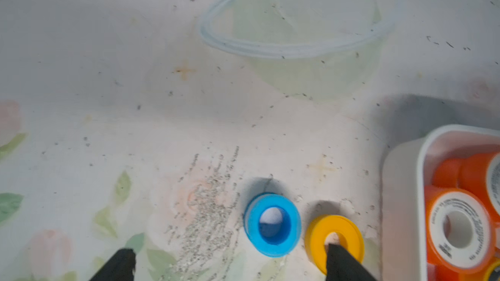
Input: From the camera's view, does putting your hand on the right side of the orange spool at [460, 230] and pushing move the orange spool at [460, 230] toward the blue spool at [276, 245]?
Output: yes
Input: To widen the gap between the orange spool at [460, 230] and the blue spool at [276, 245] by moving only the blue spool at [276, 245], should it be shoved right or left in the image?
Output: left
